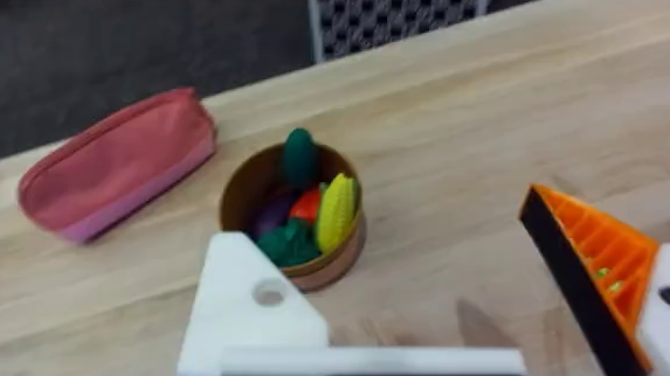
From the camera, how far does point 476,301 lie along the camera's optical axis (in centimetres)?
44.8

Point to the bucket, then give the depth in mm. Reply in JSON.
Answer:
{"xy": [291, 224], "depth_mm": 438}

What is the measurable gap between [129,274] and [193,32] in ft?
6.92

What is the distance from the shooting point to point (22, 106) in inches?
82.15

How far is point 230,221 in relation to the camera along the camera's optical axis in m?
0.44

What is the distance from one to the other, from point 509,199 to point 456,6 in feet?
3.96

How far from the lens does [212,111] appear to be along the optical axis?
66.7 centimetres

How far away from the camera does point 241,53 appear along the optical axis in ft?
7.16

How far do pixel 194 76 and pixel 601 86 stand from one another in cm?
189.1

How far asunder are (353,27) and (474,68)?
39.92 inches

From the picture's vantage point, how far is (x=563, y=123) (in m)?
0.58

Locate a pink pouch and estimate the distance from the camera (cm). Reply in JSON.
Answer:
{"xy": [116, 161], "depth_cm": 50.5}

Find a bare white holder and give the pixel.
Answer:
(244, 307)

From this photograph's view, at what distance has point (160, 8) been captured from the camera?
2.43 meters

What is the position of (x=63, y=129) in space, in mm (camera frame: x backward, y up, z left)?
(-1974, 277, 1275)

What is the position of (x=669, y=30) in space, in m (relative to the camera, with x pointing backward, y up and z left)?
(-0.662, 0.236, -0.502)

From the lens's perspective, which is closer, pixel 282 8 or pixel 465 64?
pixel 465 64

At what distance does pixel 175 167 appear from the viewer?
1.755 feet

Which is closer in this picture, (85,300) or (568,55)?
(85,300)

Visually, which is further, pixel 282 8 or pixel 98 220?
pixel 282 8
